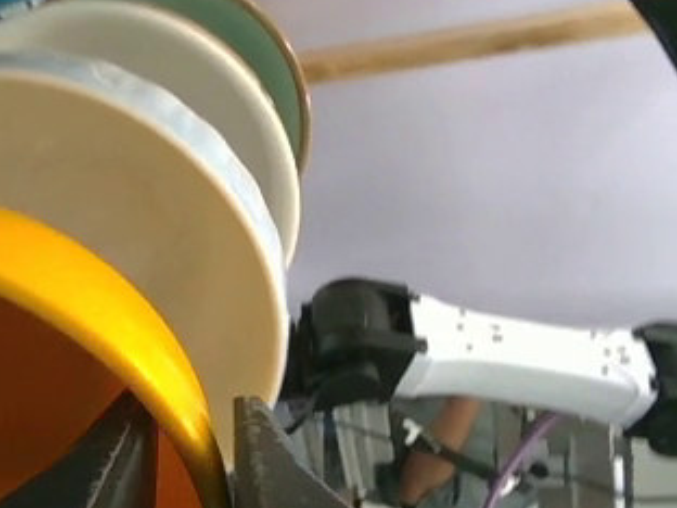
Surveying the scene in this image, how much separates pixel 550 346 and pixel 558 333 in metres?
0.020

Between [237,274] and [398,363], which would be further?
[398,363]

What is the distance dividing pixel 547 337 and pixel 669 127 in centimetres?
33.3

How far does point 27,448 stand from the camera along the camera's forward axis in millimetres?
165

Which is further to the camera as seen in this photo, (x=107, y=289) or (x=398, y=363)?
(x=398, y=363)

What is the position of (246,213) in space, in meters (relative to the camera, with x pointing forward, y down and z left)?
(0.170, -0.008, 0.019)

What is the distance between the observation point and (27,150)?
0.539 feet

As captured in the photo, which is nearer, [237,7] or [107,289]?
[107,289]

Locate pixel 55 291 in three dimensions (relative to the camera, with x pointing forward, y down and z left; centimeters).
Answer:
(11.2, 0.5, 3.9)

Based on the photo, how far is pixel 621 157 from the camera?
90.1 cm

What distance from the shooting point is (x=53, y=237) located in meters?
0.129

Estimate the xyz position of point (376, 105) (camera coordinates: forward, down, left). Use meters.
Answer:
(0.868, -0.150, -0.036)

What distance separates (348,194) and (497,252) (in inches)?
7.12

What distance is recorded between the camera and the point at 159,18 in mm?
222

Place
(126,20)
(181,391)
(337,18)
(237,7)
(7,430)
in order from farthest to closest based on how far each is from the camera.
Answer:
(337,18), (237,7), (126,20), (7,430), (181,391)

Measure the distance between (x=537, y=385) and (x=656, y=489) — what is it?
1.219ft

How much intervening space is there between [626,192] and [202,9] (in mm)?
712

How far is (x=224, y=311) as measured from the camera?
0.584ft

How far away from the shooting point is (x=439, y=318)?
64.9cm

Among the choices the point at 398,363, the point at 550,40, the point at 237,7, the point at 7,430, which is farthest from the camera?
the point at 550,40

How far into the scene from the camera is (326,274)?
0.971 metres

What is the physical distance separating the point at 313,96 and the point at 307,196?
0.113m

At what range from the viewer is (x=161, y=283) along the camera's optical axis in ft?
0.571
